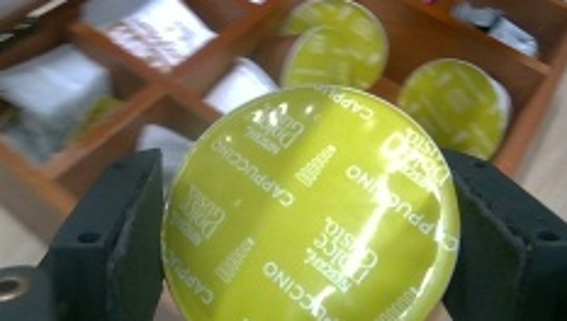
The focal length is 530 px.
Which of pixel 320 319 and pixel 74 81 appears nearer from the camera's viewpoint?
pixel 320 319

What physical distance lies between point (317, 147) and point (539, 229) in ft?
0.110

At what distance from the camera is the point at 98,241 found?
6.7cm

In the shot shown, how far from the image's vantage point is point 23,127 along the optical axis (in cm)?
19.9

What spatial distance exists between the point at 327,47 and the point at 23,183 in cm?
14.5

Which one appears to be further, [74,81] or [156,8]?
[156,8]

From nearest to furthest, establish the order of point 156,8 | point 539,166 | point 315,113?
1. point 315,113
2. point 156,8
3. point 539,166

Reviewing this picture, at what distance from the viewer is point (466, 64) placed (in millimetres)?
246

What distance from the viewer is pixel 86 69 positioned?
0.215 m

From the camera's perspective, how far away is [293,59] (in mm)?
229

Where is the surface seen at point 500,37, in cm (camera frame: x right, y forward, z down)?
(11.6, 29.4, -6.7)

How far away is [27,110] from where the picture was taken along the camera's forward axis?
0.192m

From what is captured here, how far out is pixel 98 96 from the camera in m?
0.212

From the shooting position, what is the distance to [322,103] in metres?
0.090

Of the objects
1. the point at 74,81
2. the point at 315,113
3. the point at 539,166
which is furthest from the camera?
the point at 539,166

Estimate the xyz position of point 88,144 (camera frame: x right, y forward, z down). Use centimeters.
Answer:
(-6.9, 18.2, -0.6)

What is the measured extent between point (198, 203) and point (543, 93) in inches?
8.15

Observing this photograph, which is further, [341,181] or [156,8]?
[156,8]

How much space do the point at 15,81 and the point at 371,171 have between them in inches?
6.62

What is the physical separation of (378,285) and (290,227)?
0.015 m

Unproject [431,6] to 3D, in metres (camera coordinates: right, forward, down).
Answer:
(0.074, 0.269, -0.077)

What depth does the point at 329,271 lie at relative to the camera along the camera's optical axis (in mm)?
78
